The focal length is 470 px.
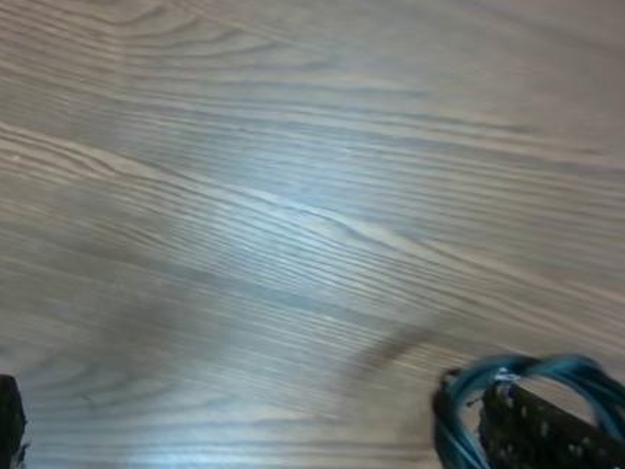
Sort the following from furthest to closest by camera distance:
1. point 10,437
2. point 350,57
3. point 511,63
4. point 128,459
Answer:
point 511,63
point 350,57
point 128,459
point 10,437

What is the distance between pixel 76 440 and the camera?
34.1 cm

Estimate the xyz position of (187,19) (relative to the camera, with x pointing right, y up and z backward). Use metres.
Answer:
(-0.098, 0.168, -0.359)

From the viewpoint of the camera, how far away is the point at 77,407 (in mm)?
341

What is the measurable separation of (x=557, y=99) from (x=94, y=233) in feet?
1.333

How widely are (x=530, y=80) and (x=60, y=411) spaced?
0.473 metres

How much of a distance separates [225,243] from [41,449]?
21.1cm

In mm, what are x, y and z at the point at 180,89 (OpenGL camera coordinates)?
(-103, 113, -358)

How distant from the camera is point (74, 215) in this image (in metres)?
0.339

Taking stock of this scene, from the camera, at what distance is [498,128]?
423mm

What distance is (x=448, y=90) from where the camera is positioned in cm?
41.2

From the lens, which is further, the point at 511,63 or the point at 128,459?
the point at 511,63

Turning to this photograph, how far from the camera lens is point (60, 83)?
33.6 cm

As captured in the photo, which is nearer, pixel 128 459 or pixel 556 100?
pixel 128 459

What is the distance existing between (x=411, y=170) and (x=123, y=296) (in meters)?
0.254

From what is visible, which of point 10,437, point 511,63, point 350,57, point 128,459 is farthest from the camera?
point 511,63

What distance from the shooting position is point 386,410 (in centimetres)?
40.2

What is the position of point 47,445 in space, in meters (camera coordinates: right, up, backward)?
(-0.202, -0.161, -0.336)

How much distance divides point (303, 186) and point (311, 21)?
0.134m

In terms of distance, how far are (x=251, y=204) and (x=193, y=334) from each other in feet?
0.369

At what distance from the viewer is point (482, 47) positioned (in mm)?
419

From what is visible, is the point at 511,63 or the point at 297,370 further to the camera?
the point at 511,63

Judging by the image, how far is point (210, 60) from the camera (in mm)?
363
